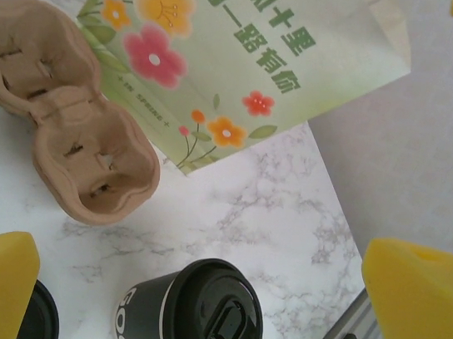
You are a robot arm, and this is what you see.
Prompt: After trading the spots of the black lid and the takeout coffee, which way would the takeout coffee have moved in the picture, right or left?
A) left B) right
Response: A)

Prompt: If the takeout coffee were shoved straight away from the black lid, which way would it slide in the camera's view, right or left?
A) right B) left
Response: A)

